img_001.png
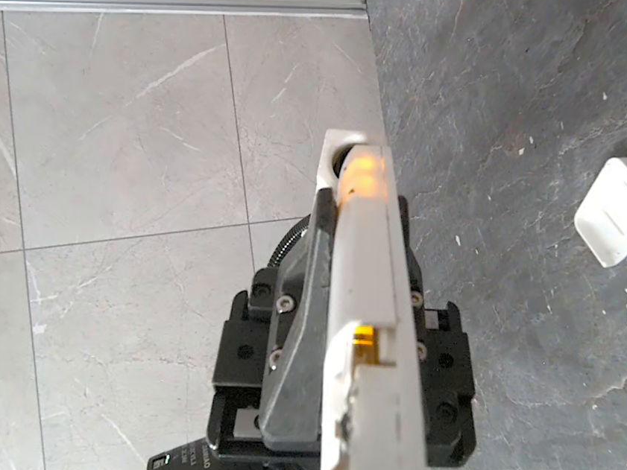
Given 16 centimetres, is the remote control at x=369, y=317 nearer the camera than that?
yes
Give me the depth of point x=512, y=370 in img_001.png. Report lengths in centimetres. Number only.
41.2
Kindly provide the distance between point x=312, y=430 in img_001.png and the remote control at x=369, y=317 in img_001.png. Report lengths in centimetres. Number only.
8.7
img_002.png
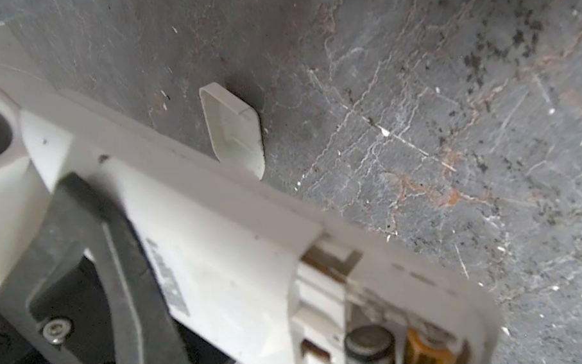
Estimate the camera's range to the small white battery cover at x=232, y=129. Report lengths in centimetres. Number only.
28.4
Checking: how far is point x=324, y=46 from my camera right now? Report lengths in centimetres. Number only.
19.0
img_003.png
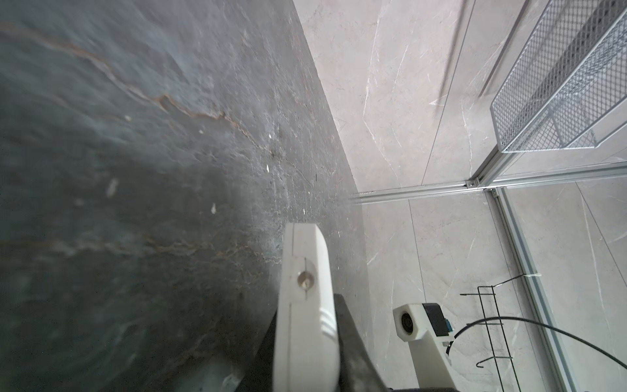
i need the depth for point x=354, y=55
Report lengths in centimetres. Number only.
35.3
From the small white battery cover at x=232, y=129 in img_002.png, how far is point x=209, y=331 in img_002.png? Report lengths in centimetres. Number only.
18.2
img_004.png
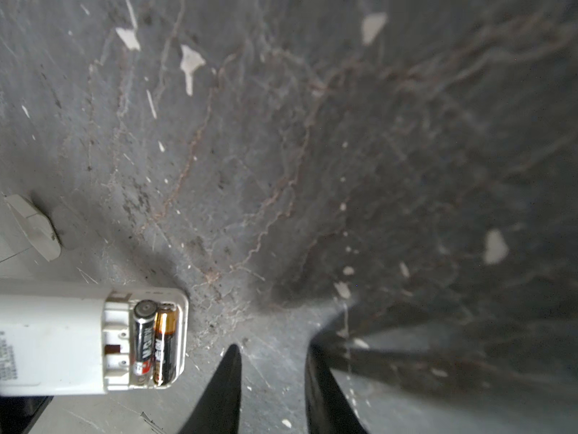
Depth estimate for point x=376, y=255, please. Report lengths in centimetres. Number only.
6.3
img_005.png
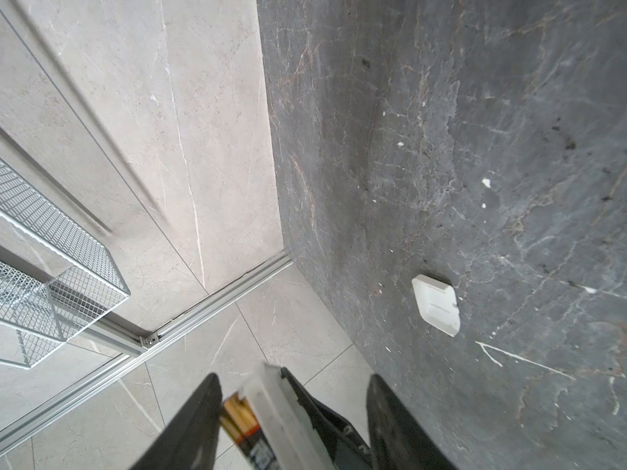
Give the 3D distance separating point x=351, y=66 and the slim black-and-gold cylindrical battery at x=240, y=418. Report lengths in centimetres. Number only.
24.2
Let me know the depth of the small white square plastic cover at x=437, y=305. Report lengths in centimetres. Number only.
26.7
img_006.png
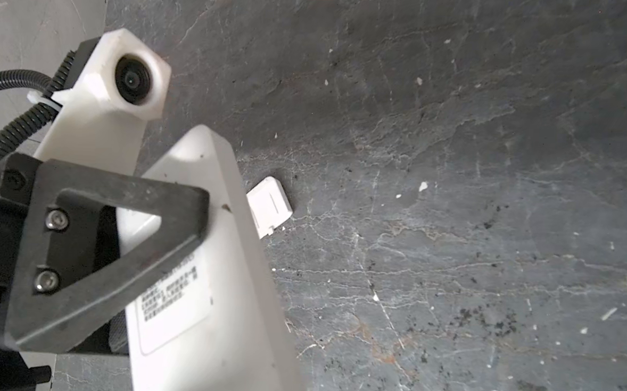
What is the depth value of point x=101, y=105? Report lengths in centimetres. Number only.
15.8
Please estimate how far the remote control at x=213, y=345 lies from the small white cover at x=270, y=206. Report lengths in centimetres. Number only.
22.7
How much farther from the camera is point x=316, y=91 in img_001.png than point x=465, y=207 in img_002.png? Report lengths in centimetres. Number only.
53.1
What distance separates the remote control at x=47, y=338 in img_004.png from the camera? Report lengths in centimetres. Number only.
10.3
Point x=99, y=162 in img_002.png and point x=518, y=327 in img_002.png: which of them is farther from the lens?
point x=518, y=327 in img_002.png
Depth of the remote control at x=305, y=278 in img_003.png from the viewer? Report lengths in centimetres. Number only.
6.9
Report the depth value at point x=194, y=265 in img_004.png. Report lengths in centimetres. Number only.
11.0
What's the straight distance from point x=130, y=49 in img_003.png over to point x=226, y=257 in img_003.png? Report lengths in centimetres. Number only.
8.2
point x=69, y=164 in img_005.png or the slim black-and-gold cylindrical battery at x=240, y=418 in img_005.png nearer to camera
slim black-and-gold cylindrical battery at x=240, y=418 in img_005.png
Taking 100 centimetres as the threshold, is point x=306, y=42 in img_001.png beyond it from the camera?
no
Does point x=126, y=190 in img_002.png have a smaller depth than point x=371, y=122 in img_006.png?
yes
